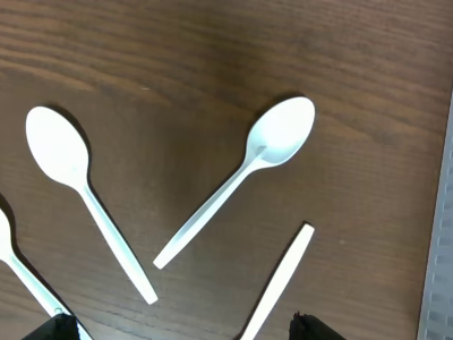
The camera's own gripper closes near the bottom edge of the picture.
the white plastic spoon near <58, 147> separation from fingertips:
0.21 m
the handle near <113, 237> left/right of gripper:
Left
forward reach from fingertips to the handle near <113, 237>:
0.17 m
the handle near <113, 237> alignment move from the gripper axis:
0.05 m left, 0.07 m down
